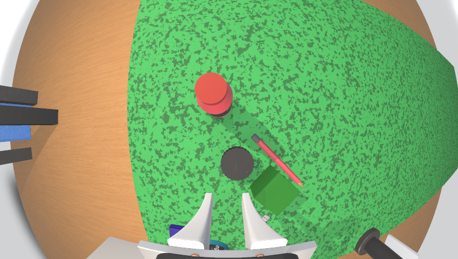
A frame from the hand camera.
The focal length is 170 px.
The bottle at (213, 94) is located nine centimetres from the end effector's fingertips.
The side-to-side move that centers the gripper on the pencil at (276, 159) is eight centimetres to the right.
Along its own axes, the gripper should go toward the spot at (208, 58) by three centimetres to the left and fifteen centimetres up.
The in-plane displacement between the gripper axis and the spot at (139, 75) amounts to seventeen centimetres to the left and twelve centimetres up.
